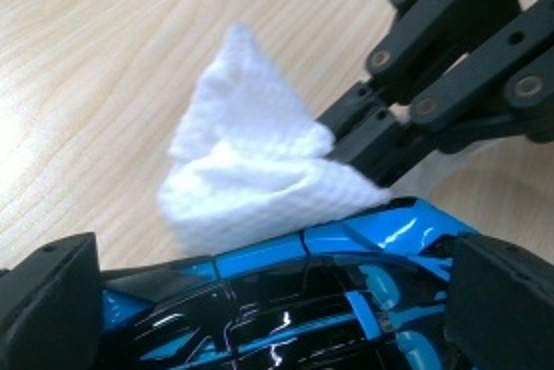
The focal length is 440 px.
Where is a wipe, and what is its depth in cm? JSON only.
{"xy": [249, 171], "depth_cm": 11.1}
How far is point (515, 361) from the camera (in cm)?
7.1
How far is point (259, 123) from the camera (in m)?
0.12
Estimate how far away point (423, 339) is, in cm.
9.3
